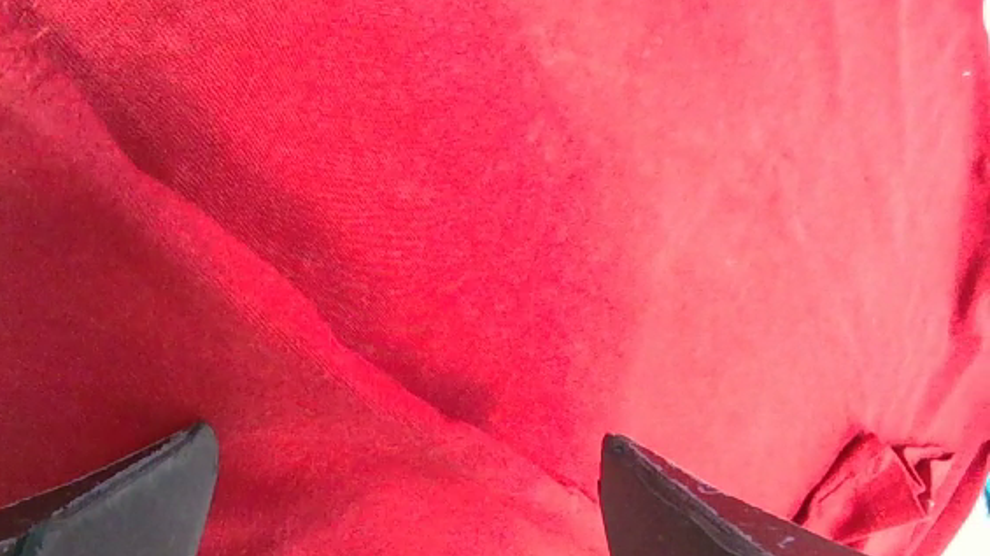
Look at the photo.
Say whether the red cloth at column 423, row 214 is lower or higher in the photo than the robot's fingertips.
higher
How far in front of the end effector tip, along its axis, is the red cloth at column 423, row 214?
0.046 m
